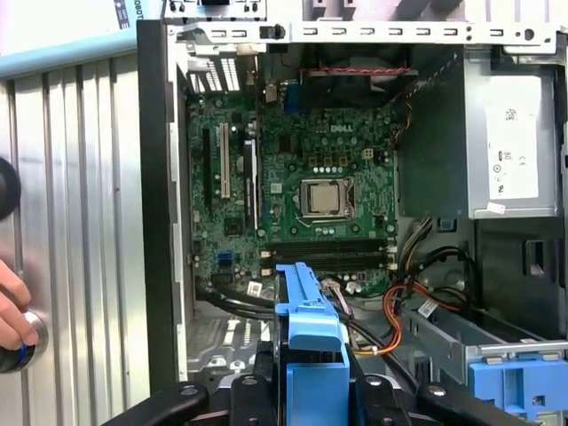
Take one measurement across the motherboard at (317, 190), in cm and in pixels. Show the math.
Actual size ≈ 24.4 cm
Edges: (192, 190), (395, 190)
Size in the image = 395 − 192 = 203 px
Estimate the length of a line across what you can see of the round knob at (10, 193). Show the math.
Actual size ≈ 5.9 cm
Edges: (10, 164), (10, 214)
Size in the image = 214 − 164 = 50 px
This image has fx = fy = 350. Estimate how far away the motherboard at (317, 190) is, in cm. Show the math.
Depth = focal length × actual size ÷ size in the image = 350 × 24.4 ÷ 203 = 42.1 cm
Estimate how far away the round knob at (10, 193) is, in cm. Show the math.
Depth = focal length × actual size ÷ size in the image = 350 × 5.9 ÷ 50 = 41.3 cm
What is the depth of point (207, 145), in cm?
40.7
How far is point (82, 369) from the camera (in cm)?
42.3
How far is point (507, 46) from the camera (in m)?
0.28
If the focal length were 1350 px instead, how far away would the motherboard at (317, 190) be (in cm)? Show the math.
Depth = focal length × actual size ÷ size in the image = 1350 × 24.4 ÷ 203 = 162.3 cm
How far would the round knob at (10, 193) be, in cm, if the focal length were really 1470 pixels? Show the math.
Depth = focal length × actual size ÷ size in the image = 1470 × 5.9 ÷ 50 = 173.5 cm
